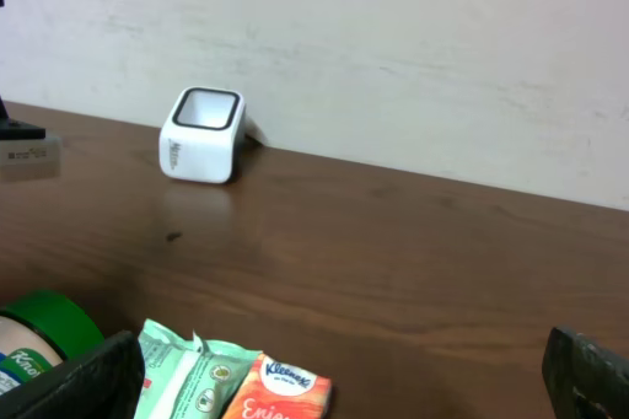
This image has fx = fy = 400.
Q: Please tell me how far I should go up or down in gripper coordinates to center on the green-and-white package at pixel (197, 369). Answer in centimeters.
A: down by 10.7
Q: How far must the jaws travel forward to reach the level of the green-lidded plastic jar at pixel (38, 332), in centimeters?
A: 9.5
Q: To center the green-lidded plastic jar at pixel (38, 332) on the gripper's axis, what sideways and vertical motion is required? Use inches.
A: left by 6.3, down by 2.8
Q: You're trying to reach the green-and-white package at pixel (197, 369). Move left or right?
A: left
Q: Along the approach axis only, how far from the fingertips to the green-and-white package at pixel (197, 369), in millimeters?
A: 104
